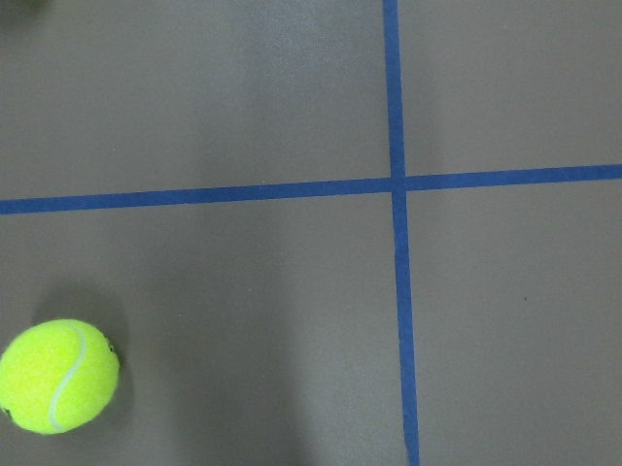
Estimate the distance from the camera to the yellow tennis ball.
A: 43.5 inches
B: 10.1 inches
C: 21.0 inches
B
